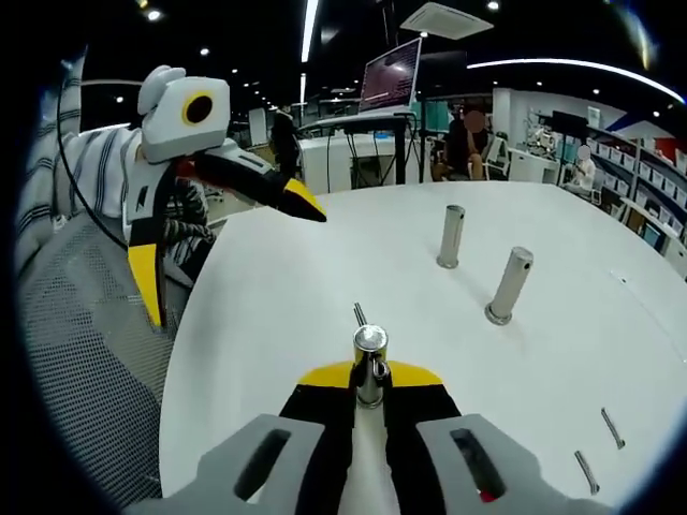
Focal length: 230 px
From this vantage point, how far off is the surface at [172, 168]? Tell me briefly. The surface at [172, 168] appears at a camera distance of 12.6 cm.
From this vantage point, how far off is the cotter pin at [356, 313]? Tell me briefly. The cotter pin at [356, 313] appears at a camera distance of 17.7 cm.
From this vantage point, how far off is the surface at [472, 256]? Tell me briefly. The surface at [472, 256] appears at a camera distance of 24.7 cm.
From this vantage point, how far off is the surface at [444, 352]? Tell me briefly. The surface at [444, 352] appears at a camera distance of 14.8 cm.
